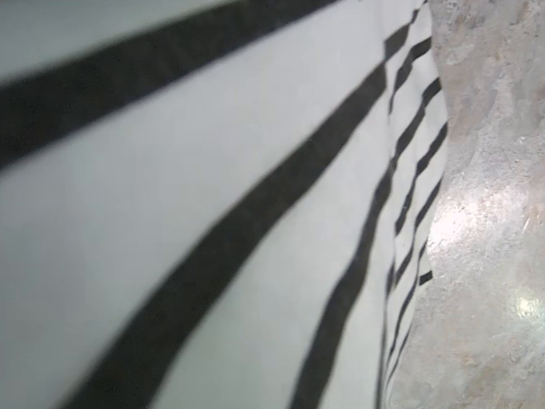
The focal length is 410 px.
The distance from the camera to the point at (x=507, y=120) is 0.222 m.
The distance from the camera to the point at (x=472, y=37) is 0.205 m.
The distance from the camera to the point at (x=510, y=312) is 0.266 m.
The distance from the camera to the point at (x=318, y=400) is 0.069 m.
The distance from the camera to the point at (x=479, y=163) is 0.228 m.
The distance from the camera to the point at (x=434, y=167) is 0.218 m.
